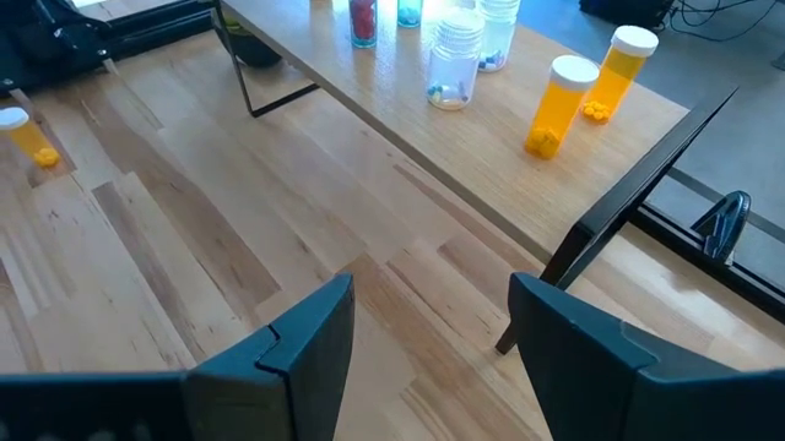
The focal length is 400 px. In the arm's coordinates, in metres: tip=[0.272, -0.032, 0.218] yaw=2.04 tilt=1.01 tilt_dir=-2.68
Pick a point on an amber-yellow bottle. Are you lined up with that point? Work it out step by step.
Amber-yellow bottle: pixel (633, 42)
Spot straight below the gripper: (412, 436)
Gap right in the picture: about 0.133 m
Gap up in the picture: about 0.188 m
Picture right, in the arm's axes = (cos(yaw), sin(yaw)) = (cos(2.04), sin(2.04)) = (-0.452, 0.892)
Picture up, in the arm's axes = (-sin(yaw), cos(yaw)) = (-0.892, -0.452)
Move = gap right * picture right + gap up * picture up = 0.133 * (-0.452, 0.892) + 0.188 * (-0.892, -0.452) = (-0.228, 0.034) m
Goal = tip + move = (0.272, -0.032) + (-0.228, 0.034) = (0.044, 0.002) m
Length of the move = sqrt((-0.228)^2 + 0.034^2) = 0.231 m
Lined up (within 0.02 m)? 0.231 >= 0.02, so no
